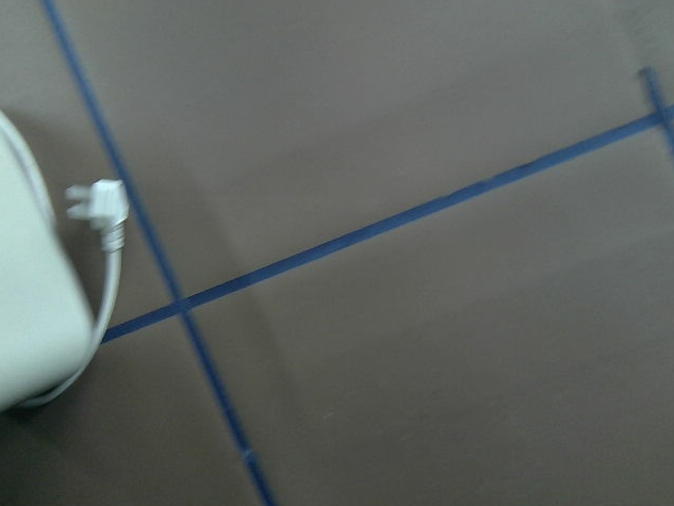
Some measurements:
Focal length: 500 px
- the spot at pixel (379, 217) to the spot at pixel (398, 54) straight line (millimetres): 123
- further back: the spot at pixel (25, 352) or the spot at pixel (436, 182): spot at pixel (436, 182)
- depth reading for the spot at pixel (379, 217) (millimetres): 383
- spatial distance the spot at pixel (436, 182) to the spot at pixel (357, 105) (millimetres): 84
